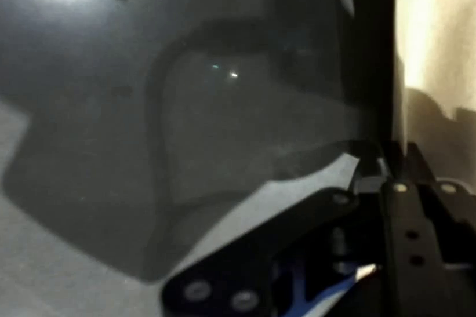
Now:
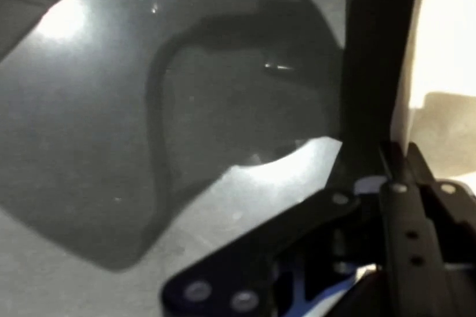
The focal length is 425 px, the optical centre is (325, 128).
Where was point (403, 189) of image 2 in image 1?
on the gripper
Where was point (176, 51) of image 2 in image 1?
moved
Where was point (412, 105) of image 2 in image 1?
moved
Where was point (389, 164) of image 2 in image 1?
on the gripper
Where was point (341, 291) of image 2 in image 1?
on the gripper
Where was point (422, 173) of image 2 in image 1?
on the gripper
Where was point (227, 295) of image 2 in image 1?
on the gripper
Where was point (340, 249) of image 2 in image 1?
on the gripper
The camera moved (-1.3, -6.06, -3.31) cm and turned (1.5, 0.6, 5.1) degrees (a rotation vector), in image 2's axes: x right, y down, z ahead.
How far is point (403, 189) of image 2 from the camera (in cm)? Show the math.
Same point in image 1: it moves with the camera, so can't triangulate
Depth by eye ≈ 12.6 cm
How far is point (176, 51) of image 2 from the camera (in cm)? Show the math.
Same point in image 1: it moved, so can't triangulate
Depth by eye ≈ 18.1 cm
